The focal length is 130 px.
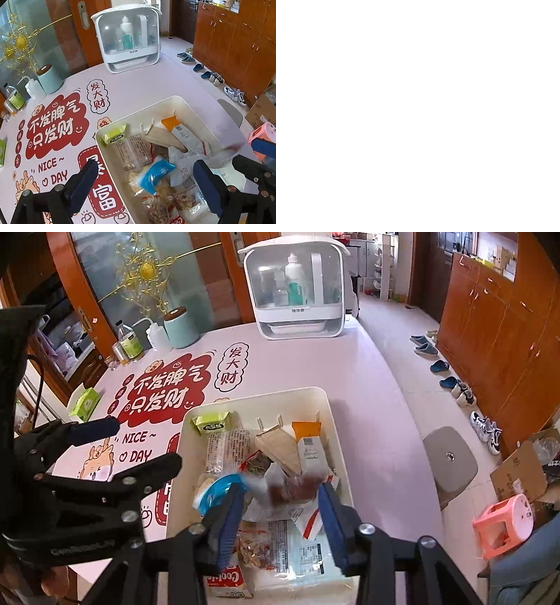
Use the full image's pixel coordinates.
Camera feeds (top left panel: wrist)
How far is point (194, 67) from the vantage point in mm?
1818

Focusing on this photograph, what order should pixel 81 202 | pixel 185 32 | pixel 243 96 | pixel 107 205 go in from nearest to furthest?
pixel 81 202 → pixel 107 205 → pixel 243 96 → pixel 185 32

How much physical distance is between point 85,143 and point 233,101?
1720mm

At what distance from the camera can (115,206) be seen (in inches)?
10.03

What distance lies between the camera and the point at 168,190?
22.9cm

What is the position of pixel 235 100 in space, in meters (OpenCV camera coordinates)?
(1.247, -0.178, 1.334)

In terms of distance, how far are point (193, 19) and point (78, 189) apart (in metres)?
3.09

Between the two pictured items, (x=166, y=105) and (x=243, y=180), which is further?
(x=166, y=105)

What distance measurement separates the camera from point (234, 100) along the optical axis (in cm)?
134.3

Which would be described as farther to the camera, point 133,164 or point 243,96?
point 243,96

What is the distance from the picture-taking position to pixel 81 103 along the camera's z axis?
491 millimetres

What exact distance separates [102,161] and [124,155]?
0.278 feet

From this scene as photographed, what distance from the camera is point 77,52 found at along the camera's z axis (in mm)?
609

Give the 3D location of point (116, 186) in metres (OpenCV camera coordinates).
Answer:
(-0.043, 0.138, 0.214)

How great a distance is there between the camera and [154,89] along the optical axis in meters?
0.49

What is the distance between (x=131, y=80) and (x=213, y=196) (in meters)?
0.52

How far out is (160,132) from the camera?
35.6cm

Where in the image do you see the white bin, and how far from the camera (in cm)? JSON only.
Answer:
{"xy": [179, 101], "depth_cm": 34.5}
